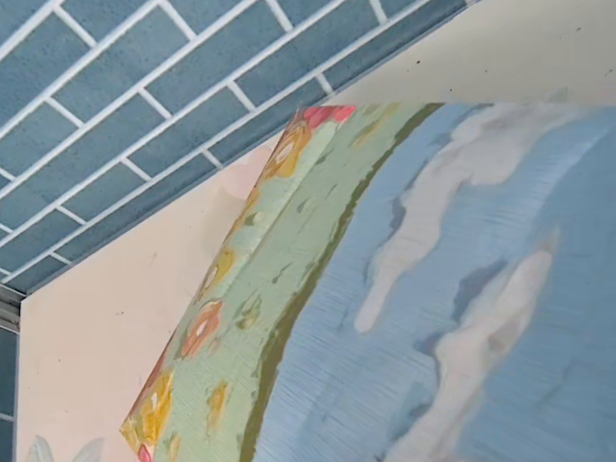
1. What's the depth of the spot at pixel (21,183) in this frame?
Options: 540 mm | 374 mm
540 mm
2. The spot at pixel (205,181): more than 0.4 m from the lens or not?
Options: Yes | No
Yes
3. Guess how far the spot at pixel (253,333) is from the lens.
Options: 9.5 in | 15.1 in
9.5 in
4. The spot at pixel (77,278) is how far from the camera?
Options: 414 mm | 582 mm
582 mm
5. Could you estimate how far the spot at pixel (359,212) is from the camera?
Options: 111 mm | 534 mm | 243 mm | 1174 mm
243 mm
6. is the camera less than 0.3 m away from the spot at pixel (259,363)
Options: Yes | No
Yes
